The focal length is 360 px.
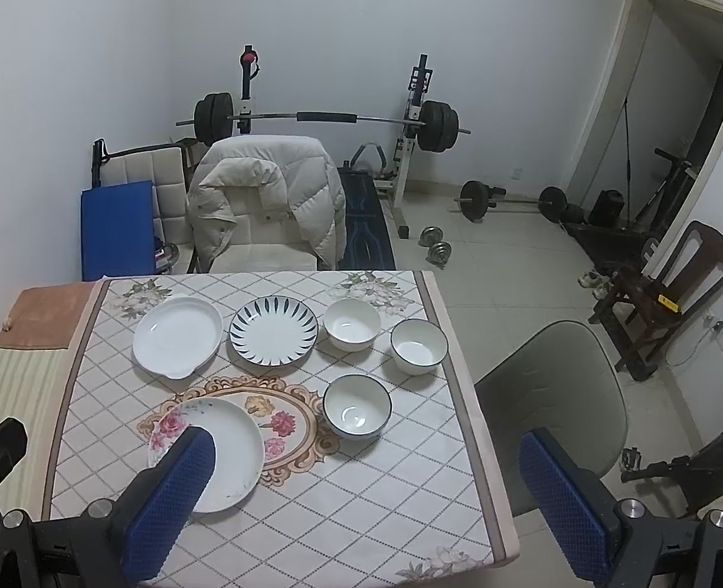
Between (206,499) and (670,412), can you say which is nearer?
(206,499)

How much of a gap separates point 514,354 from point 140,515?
896 mm

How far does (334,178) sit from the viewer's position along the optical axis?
49.54 inches

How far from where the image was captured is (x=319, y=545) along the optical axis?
0.449 meters

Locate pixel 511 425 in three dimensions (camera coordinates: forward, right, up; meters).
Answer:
(0.787, 0.364, -0.312)

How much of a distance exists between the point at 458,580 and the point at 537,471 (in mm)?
1259

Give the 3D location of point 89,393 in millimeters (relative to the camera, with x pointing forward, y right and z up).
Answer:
(560, -548, -185)

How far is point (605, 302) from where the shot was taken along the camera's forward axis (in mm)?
1904

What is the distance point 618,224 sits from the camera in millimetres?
2813

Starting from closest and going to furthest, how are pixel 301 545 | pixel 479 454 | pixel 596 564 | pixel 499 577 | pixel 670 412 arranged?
1. pixel 596 564
2. pixel 301 545
3. pixel 479 454
4. pixel 499 577
5. pixel 670 412

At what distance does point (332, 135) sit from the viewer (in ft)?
7.312

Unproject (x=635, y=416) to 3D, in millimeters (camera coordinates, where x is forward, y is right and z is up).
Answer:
(1455, 1469, -620)

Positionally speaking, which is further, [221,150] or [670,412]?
[670,412]

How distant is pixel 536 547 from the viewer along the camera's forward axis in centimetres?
99.8

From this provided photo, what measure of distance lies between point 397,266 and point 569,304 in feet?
3.630

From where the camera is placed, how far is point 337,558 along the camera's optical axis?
0.436 metres

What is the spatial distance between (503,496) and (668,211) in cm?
356.0

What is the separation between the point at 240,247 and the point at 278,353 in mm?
787

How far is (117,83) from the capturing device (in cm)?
108.3

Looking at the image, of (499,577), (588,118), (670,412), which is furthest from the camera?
(588,118)

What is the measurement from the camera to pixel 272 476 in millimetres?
520

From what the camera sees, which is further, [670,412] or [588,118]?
[588,118]

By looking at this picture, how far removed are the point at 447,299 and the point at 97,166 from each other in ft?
5.764
